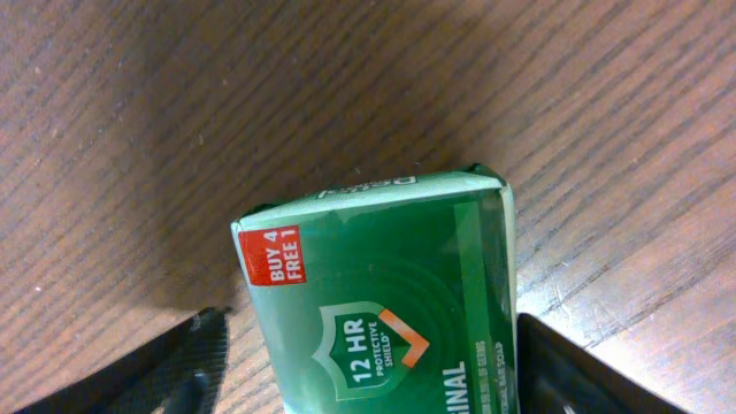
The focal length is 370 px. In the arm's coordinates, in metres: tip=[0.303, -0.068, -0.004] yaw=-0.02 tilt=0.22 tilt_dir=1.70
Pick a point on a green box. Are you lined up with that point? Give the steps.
Green box: pixel (376, 259)
Where the gripper would land: (363, 342)
Error right in the image ≈ 0.003 m
Error up in the image ≈ 0.029 m
Image right, in the arm's axes = (cos(yaw), sin(yaw)) = (cos(-0.02), sin(-0.02)) = (1.000, -0.020)
Image up, in the arm's axes = (-sin(yaw), cos(yaw)) = (0.020, 1.000)
Move = error right * image right + error up * image up = 0.003 * (1.000, -0.020) + 0.029 * (0.020, 1.000) = (0.004, 0.029) m
Goal = tip + move = (0.303, -0.068) + (0.004, 0.029) = (0.307, -0.039) m
Length of the move = sqrt(0.004^2 + 0.029^2) = 0.029 m
Lined up (within 0.02 m)? 0.029 >= 0.02, so no
